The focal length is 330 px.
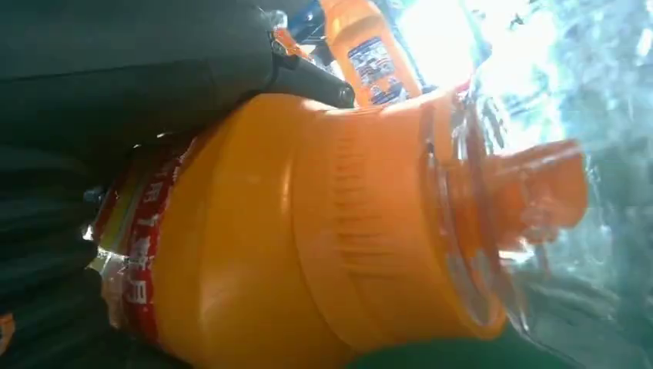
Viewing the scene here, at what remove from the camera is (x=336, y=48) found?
425 millimetres
